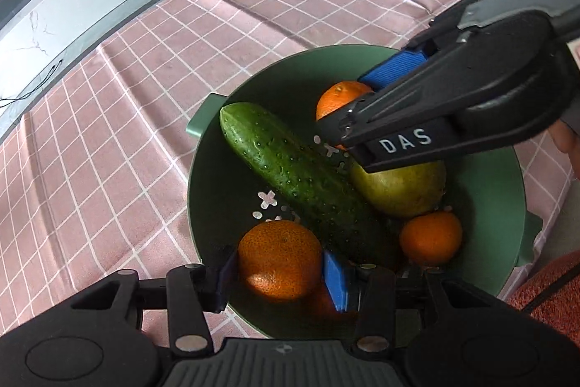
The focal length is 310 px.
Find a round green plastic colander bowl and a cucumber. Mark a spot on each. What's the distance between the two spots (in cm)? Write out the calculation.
Round green plastic colander bowl: at (485, 192), depth ≈ 17.6 cm
Cucumber: at (333, 210), depth ≈ 18.4 cm
Gap in the image plane ≈ 10.6 cm
Depth gap = 18.4 − 17.6 = 0.8 cm
Total distance = √(gap in the image plane² + depth gap²) = √(10.6² + 0.8²) = 10.6 cm
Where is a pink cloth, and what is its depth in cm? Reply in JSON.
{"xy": [80, 195], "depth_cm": 28.3}
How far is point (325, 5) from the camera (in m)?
0.351
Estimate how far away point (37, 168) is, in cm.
31.2
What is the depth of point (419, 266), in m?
0.188
